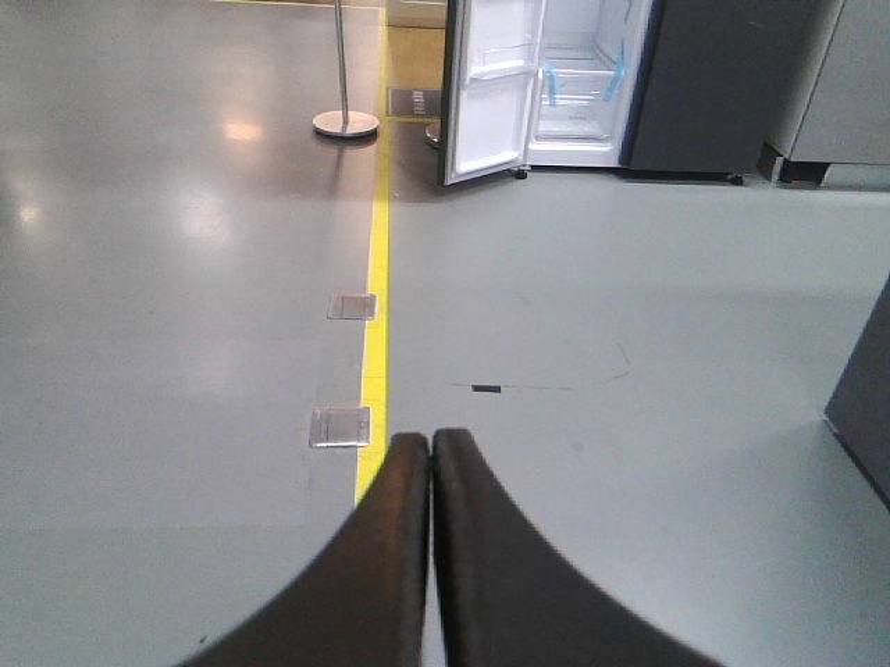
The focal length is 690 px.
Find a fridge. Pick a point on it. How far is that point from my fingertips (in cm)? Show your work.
Where the fingertips would meet: pixel (429, 475), depth ≈ 12.0 cm
Fridge: pixel (634, 84), depth ≈ 241.5 cm
Forward = object depth - fingertip depth = 241.5 - 12.0 = 229.5 cm
Right of the fingertips ≈ 72.3 cm
Down from the fingertips ≈ -80.3 cm
Straight-line distance = √(forward² + right² + down²) = √(229.5² + 72.3² + (-80.3)²) = 253.7 cm
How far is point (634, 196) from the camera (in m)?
2.415
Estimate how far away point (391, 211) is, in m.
2.226
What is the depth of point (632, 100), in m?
2.447
